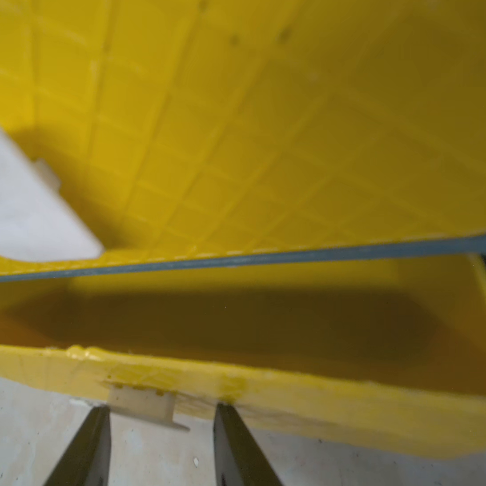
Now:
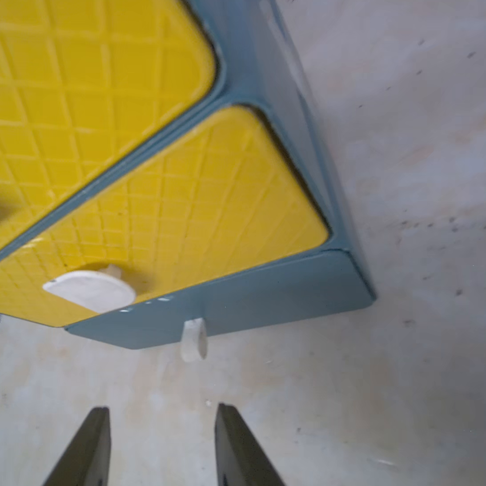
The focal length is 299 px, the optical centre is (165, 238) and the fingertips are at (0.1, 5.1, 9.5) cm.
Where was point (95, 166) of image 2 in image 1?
[278, 246]
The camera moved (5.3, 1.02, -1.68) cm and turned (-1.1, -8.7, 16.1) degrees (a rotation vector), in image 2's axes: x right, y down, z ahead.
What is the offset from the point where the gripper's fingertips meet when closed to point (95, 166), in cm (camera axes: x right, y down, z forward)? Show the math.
Match in image 1: (278, 246)
Lens distortion: small
Corrected for the turn = (278, 246) rotated by (1.1, 8.7, -16.1) degrees = (330, 200)
Shift in x = 330 - 95 = 235 px
Pixels from centre = 330 - 165 = 165 px
Depth = (focal length * move right - pixels from centre * move ahead) / shift = (299 * 5.3 - 165 * (-1.68)) / 235 = (1584.7 - (-277.2)) / 235 = 1861.9 / 235 = 7.9 cm
Right of the camera = (x - centre x) * depth / focal length = (95 - 165) * 7.9 / 299 = -1.8 cm
Down from the camera = (y - centre y) * depth / focal length = (166 - 238) * 7.9 / 299 = -1.9 cm
Offset = (right, down, depth) - fingertips = (-1.8, -1.9, 7.9) - (0.1, 5.1, 9.5) = (-1.9, -7.0, -1.6) cm
If I closed now, would that point be between the fingertips? no
